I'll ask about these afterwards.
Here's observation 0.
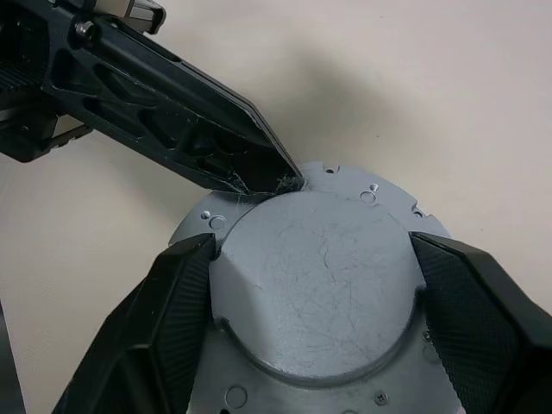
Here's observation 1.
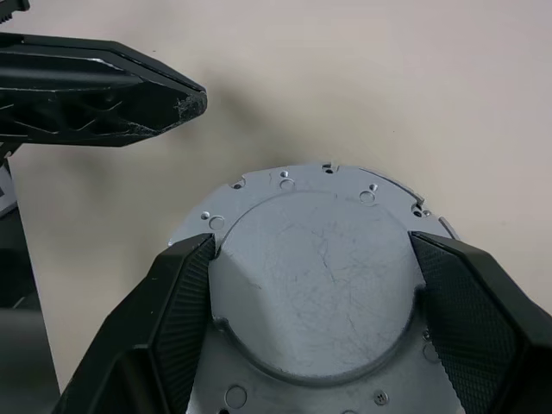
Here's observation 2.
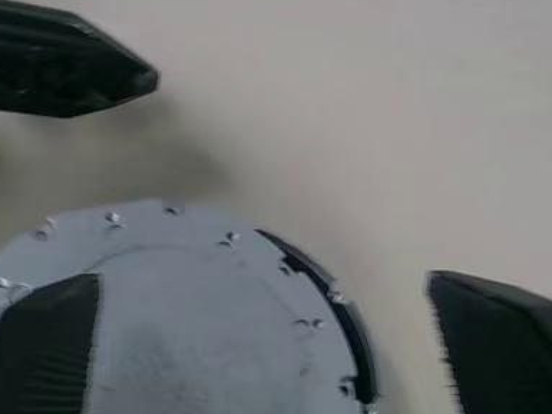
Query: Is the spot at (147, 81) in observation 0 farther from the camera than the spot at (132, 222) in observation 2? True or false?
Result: false
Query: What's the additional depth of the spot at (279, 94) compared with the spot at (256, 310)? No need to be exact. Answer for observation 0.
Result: approximately 101 millimetres
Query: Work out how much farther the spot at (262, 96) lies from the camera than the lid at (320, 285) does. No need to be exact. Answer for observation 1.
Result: approximately 101 millimetres
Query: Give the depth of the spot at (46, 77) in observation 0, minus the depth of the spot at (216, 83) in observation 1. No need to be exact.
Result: -111 millimetres
